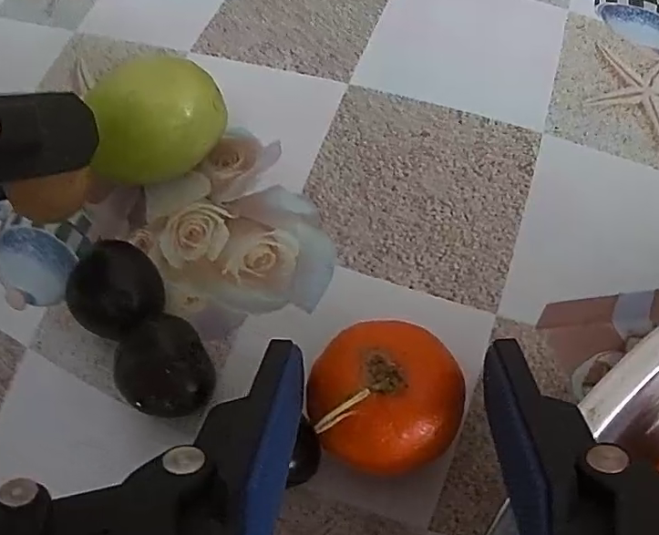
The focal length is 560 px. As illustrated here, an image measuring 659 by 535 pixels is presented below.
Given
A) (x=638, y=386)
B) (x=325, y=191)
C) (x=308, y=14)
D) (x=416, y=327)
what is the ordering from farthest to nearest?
1. (x=308, y=14)
2. (x=325, y=191)
3. (x=416, y=327)
4. (x=638, y=386)

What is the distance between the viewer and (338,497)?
0.138m

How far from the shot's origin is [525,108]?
17.0cm

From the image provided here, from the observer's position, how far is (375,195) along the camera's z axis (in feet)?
0.552

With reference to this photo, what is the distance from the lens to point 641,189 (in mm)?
155

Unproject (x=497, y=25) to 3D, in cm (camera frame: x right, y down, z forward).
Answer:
(6.1, -8.9, 18.5)

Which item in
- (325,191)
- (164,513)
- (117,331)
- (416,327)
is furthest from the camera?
(325,191)

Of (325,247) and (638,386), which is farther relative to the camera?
(325,247)

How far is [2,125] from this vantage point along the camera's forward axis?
97mm

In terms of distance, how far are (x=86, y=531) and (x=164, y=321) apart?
0.249ft

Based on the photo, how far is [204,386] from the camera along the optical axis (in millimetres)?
142

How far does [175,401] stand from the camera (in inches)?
5.42

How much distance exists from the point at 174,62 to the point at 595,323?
145mm

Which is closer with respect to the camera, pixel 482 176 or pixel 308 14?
pixel 482 176

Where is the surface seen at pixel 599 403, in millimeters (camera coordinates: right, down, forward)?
(56, 30, 106)

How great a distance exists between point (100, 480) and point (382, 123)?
0.465ft

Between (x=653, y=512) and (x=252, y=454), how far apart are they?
0.196ft

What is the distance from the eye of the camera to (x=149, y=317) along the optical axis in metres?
0.147

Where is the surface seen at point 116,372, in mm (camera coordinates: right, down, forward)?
(-58, 29, 142)

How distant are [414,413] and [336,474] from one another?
0.125 ft

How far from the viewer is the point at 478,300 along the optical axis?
0.500ft

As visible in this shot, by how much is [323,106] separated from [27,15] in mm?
170
